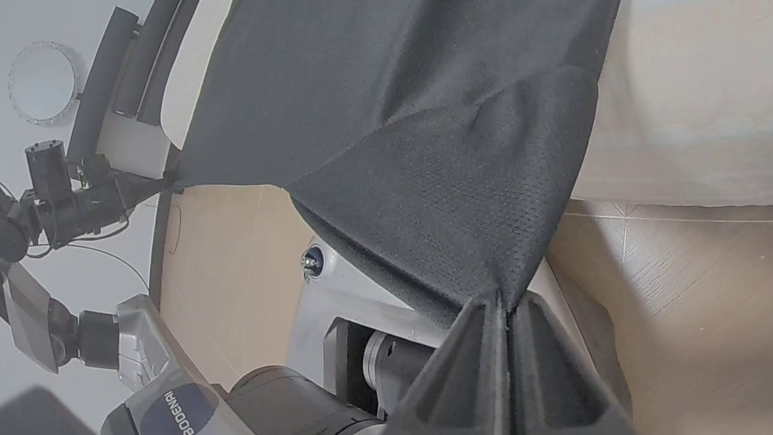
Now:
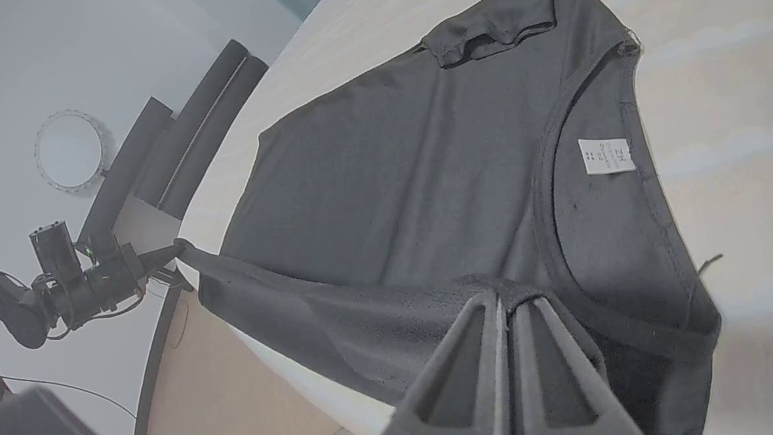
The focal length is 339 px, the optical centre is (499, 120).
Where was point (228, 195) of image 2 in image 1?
[210, 32]
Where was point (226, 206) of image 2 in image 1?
[210, 41]
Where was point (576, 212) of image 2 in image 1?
out of view
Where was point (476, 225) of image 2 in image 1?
out of view
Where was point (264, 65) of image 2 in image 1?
out of view
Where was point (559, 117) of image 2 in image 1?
out of view
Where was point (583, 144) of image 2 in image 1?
out of view
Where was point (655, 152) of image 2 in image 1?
out of view
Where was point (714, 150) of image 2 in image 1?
out of view
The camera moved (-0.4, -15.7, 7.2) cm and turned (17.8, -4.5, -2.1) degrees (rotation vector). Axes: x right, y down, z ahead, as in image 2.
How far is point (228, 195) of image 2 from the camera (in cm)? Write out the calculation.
Match in image 1: (210, 32)
Lens distortion: too large to triangulate
Depth by eye ≈ 53.7 cm
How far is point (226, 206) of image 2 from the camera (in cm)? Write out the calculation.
Match in image 1: (210, 41)
Lens distortion: too large to triangulate
Depth by eye ≈ 51.5 cm
